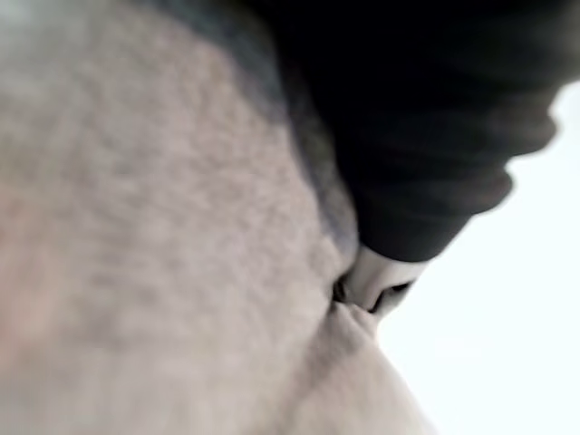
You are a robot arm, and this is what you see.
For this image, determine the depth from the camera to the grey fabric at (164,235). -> Maybe 2.6 inches.
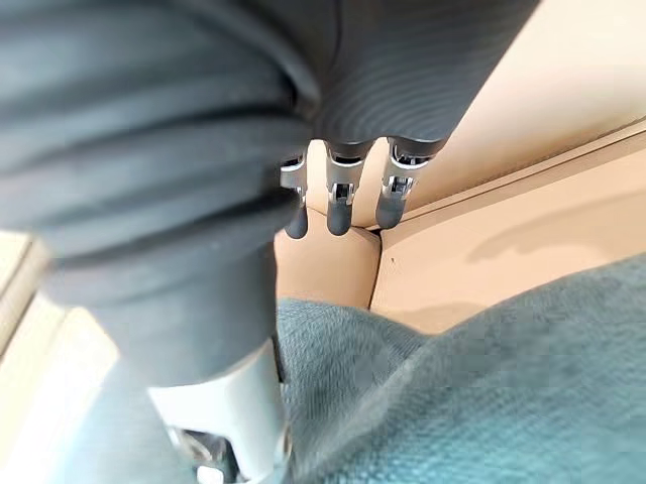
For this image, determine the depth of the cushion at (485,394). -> Maybe 3.6 inches.
